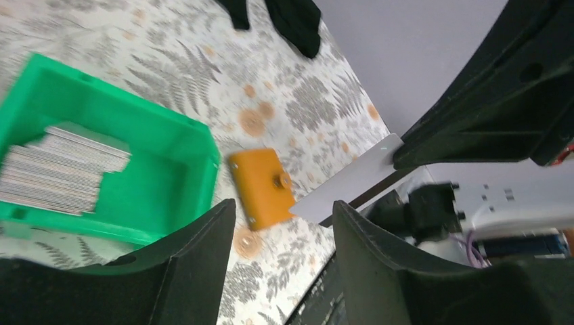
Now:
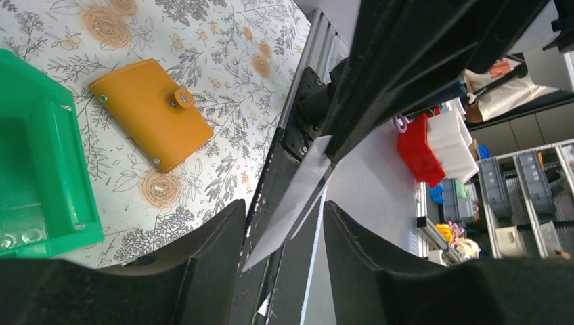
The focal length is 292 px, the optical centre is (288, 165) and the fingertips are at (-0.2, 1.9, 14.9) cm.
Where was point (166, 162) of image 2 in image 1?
[258, 224]
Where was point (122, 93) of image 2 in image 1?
[247, 166]
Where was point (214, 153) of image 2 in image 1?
[293, 229]
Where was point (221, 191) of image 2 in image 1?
[289, 263]
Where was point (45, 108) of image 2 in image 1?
[205, 162]
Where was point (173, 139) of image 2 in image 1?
[268, 208]
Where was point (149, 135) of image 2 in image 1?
[254, 199]
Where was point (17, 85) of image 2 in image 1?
[199, 145]
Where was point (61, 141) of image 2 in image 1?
[205, 184]
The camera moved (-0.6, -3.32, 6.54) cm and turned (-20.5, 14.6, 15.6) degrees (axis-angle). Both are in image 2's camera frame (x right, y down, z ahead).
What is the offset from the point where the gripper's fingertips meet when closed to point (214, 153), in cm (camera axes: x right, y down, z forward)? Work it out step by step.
Match in image 1: (293, 229)
Lens distortion: small
Without the rotation = (293, 229) rotated by (20.5, -14.6, -15.6) degrees = (221, 131)
Disparity in y = 131 − 153 = -22 px
Pixels from centre = 131 − 165 = -34 px
Depth = (focal length × move down − pixels from centre × move ahead) / disparity = (292 × (-3.32) − (-34) × 6.54) / (-22) = (-969.44 − (-222.36)) / (-22) = -747.08 / (-22) = 34.0 cm
Right of the camera = (x − centre x) × depth / focal length = (214 − 288) × 34.0 / 292 = -8.6 cm
Down from the camera = (y − centre y) × depth / focal length = (153 − 165) × 34.0 / 292 = -1.4 cm
From the fingertips = (right, down, depth) − fingertips = (-8.6, -1.4, 34.0) − (-0.2, 1.9, 14.9) = (-8.4, -3.3, 19.1) cm
Is that point where the fingertips would close? no
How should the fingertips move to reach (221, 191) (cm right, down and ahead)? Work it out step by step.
Match in image 1: (289, 263)
Lens distortion: small
Without the rotation = (289, 263) rotated by (20.5, -14.6, -15.6) degrees = (227, 163)
Disparity in y = 163 − 191 = -28 px
Pixels from centre = 163 − 165 = -2 px
Depth = (focal length × move down − pixels from centre × move ahead) / disparity = (292 × (-3.32) − (-2) × 6.54) / (-28) = (-969.44 − (-13.08)) / (-28) = -956.36 / (-28) = 34.2 cm
Right of the camera = (x − centre x) × depth / focal length = (221 − 288) × 34.2 / 292 = -7.8 cm
Down from the camera = (y − centre y) × depth / focal length = (191 − 165) × 34.2 / 292 = 3.0 cm
From the fingertips = (right, down, depth) − fingertips = (-7.8, 3.0, 34.2) − (-0.2, 1.9, 14.9) = (-7.6, 1.1, 19.3) cm
Is that point where the fingertips would close? no
